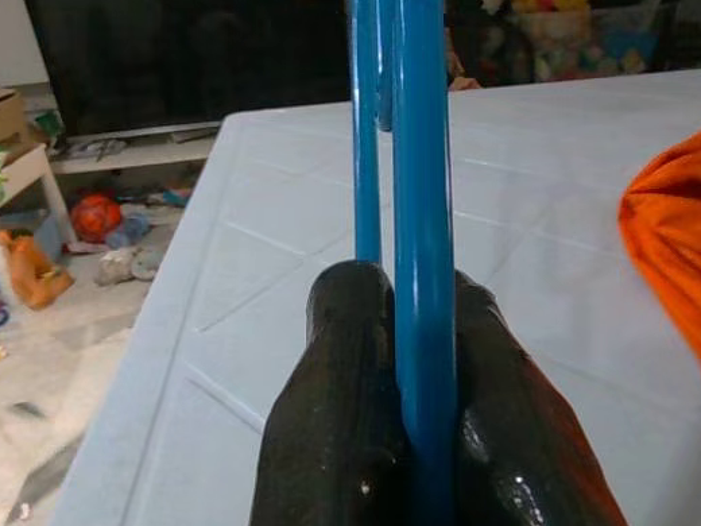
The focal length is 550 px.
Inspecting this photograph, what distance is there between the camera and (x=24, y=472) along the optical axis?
1.148 meters

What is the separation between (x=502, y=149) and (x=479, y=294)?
451mm

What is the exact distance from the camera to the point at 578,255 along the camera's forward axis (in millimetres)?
318

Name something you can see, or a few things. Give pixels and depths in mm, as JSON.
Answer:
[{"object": "blue bar", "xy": [422, 236], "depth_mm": 62}]

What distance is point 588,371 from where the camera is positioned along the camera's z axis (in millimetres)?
230

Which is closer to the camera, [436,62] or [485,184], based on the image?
[436,62]

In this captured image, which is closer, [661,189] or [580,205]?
[661,189]

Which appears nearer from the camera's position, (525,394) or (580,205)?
(525,394)

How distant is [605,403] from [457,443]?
0.179 metres

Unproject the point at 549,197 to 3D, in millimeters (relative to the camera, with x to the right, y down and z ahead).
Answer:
(144, -48, 398)

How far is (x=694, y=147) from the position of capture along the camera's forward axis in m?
0.266

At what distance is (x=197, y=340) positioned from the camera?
10.50 inches

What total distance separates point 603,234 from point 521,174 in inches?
4.54

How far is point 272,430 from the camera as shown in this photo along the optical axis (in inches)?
2.48

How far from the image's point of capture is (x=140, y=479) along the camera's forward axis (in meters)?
0.195

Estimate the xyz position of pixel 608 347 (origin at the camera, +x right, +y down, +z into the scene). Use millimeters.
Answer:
(113, 37, 242)

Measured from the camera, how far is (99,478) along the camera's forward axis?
19.7cm

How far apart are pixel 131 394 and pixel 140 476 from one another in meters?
0.047
